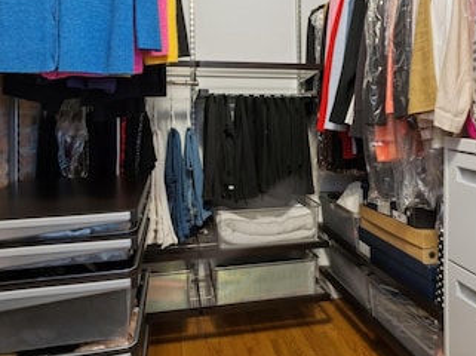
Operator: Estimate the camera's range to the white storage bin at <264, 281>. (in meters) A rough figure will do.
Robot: 2.3 meters
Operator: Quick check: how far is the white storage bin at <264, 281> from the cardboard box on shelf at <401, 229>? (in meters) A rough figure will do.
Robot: 0.8 meters
